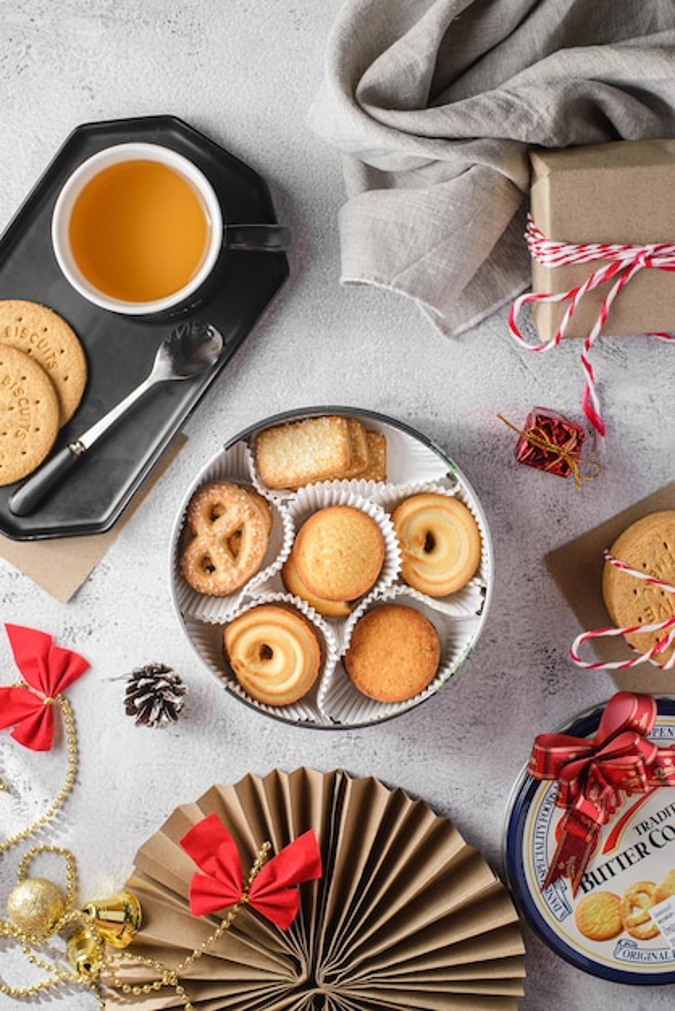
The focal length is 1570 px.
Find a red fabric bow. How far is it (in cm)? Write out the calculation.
Location: (231, 877)
Edge pixels: (183, 848), (320, 876)
Size in pixels = √((320 − 183)² + (876 − 848)²) = 140 px
Actual size ≈ 7.4 cm
Distance from the camera = focal length × actual size ÷ size in pixels = 1570 × 7.4 ÷ 140 = 83.0 cm
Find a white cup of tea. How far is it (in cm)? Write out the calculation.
Location: (146, 230)
Edge pixels: (52, 222), (288, 241)
Size in pixels = √((288 − 52)² + (241 − 222)²) = 237 px
Actual size ≈ 12.3 cm
Distance from the camera = focal length × actual size ÷ size in pixels = 1570 × 12.3 ÷ 237 = 81.5 cm
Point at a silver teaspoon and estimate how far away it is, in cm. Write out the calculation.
Location: (167, 367)
Edge pixels: (10, 511), (213, 327)
Size in pixels = √((213 − 10)² + (511 − 327)²) = 274 px
Actual size ≈ 14.6 cm
Distance from the camera = focal length × actual size ÷ size in pixels = 1570 × 14.6 ÷ 274 = 83.7 cm
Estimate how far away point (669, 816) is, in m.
0.878
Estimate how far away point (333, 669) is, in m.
0.835
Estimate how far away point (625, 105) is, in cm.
79.2
